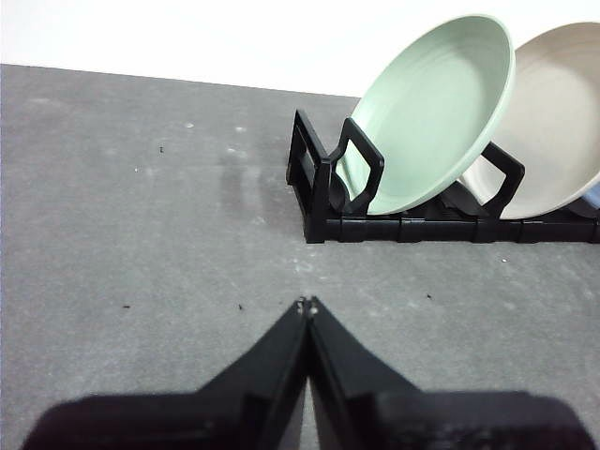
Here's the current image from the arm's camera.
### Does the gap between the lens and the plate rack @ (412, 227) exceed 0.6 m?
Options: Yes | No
No

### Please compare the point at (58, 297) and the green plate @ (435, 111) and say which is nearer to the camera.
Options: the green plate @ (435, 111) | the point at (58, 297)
the point at (58, 297)

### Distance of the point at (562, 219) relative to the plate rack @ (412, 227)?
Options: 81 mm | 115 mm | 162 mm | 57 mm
162 mm

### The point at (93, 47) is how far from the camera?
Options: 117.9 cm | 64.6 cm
64.6 cm

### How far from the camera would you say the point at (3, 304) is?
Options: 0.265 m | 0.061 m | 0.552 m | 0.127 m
0.265 m

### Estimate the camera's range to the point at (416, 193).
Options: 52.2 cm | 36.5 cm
36.5 cm

